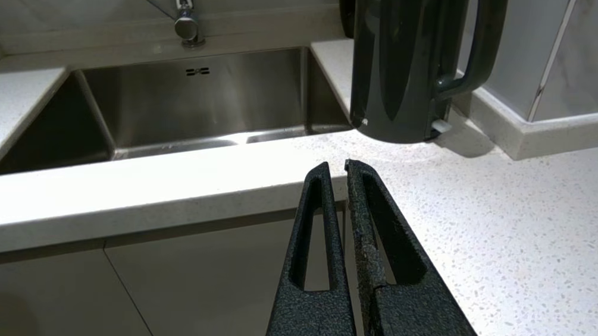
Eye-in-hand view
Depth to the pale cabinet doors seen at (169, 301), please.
21.9 in.
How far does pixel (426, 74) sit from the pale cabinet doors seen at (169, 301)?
18.3 in.
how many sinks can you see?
there's one sink.
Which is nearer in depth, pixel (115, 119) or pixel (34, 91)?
Pixel (34, 91).
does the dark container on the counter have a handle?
yes, it has a handle on its right side.
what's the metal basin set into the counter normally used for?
washing dishes and food
